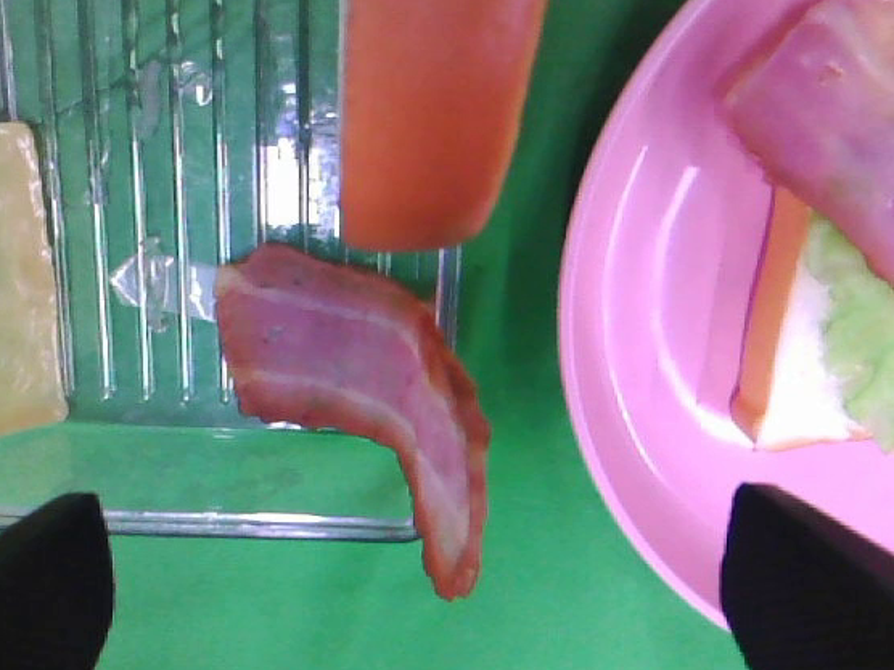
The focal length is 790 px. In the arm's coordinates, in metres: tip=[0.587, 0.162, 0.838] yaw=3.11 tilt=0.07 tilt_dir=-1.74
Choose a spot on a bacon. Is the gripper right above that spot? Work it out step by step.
Bacon: at (330, 346)
Going straight down, the gripper lands at: (407, 388)
Gap right in the image ≈ -0.020 m
Gap up in the image ≈ -0.002 m
Image right, in the arm's axes = (cos(yaw), sin(yaw)) = (cos(3.11), sin(3.11)) = (-1.000, 0.032)
Image up, in the arm's axes = (-sin(yaw), cos(yaw)) = (-0.032, -1.000)
Move = gap right × image right + gap up × image up = -0.020 × (-1.000, 0.032) + (-0.002) × (-0.032, -1.000) = (0.020, 0.001) m
Goal = tip + move = (0.587, 0.162) + (0.020, 0.001) = (0.607, 0.163) m
Length of the move = √(0.020² + 0.001²) = 0.02002 m
Lined up (within 0.02 m)? 0.02002 ≥ 0.02, so no
